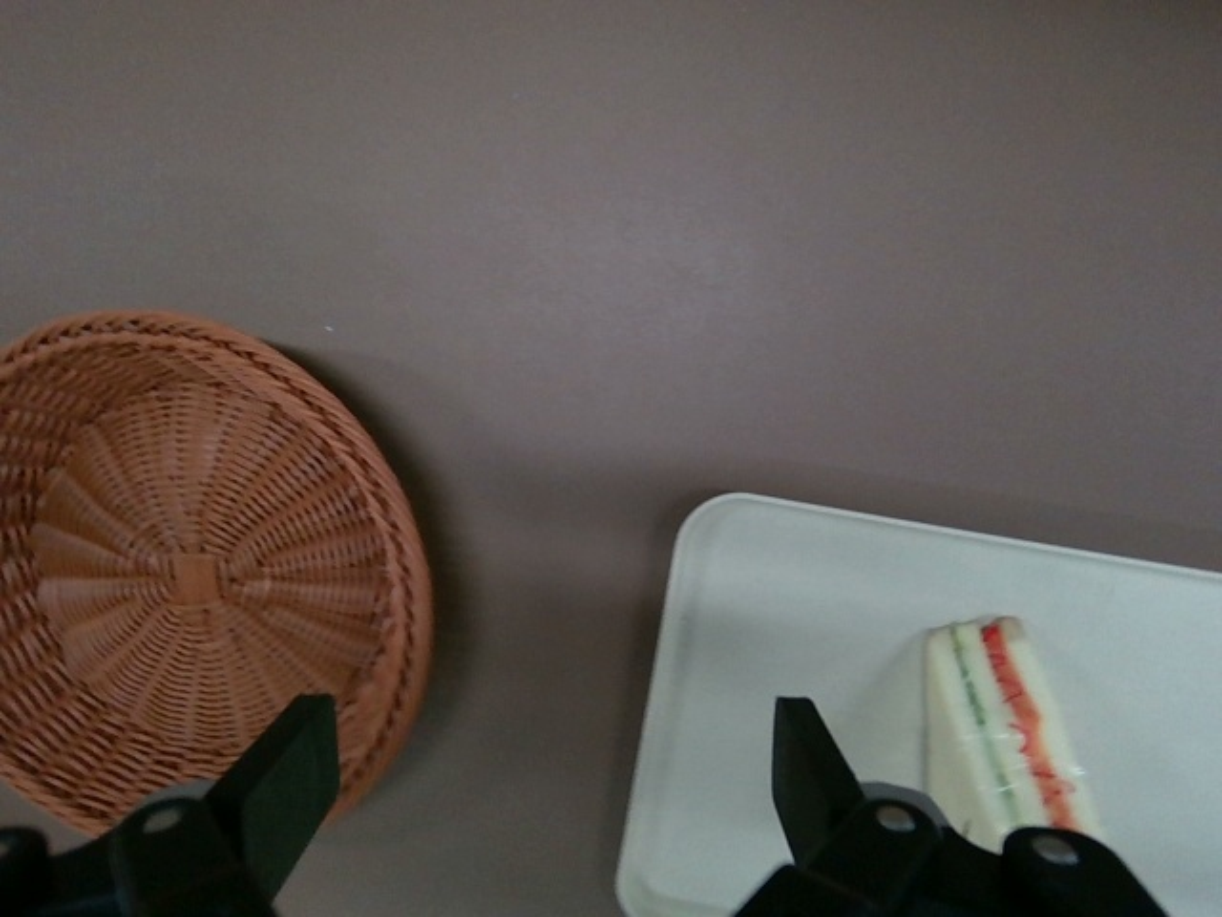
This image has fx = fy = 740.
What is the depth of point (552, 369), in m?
0.402
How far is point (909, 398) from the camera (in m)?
0.388
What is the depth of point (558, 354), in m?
0.401
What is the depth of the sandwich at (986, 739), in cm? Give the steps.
True span ≈ 7.6 cm
Edges: (923, 758), (1063, 718)
Span in the image = √((1063 - 923)² + (758 - 718)²) = 146 px
Depth = focal length · true span / span in the image = 740 · 7.6 / 146 = 38.5 cm
